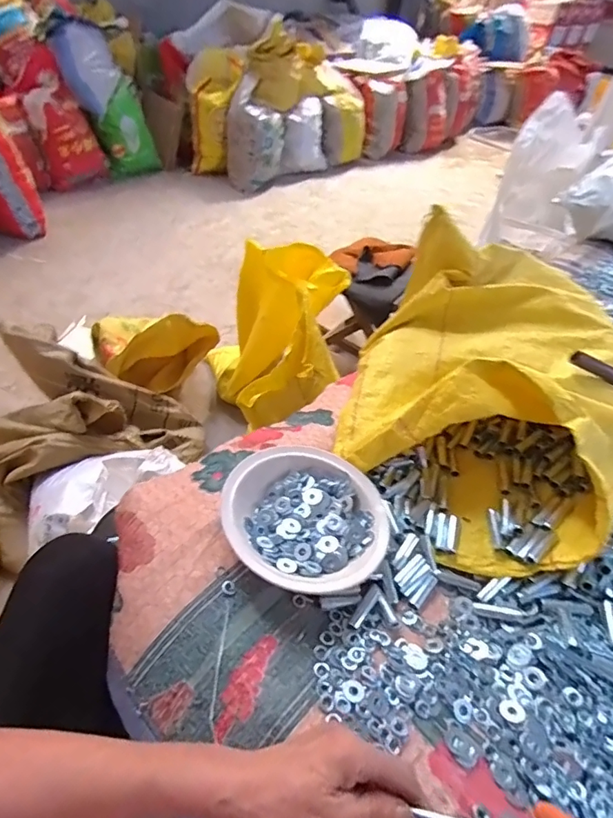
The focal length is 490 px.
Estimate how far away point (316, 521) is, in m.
0.497
